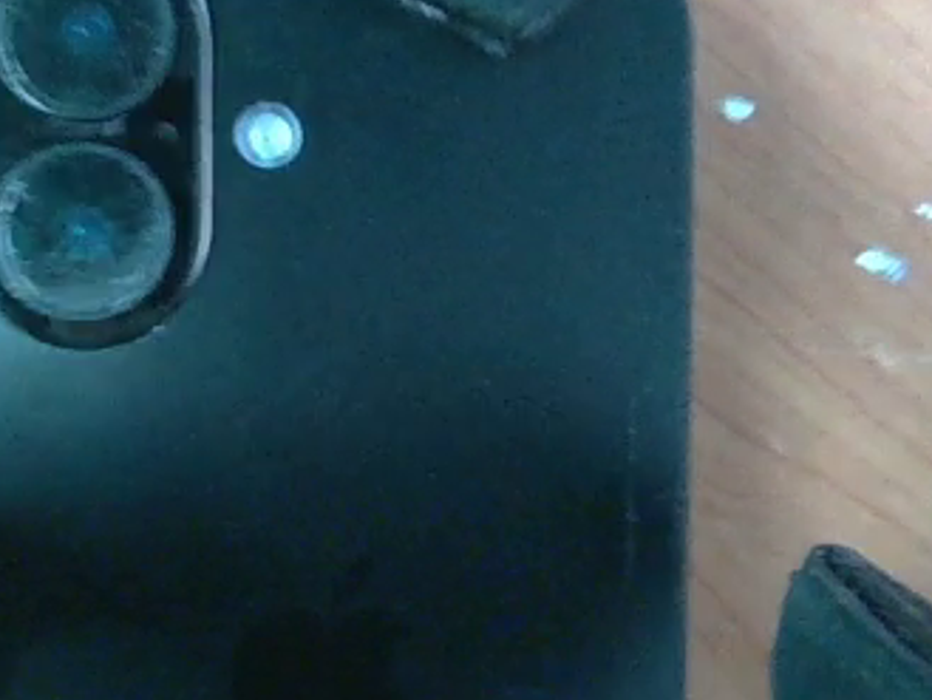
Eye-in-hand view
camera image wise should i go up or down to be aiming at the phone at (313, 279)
up
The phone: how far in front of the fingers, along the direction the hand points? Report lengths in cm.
1.2 cm
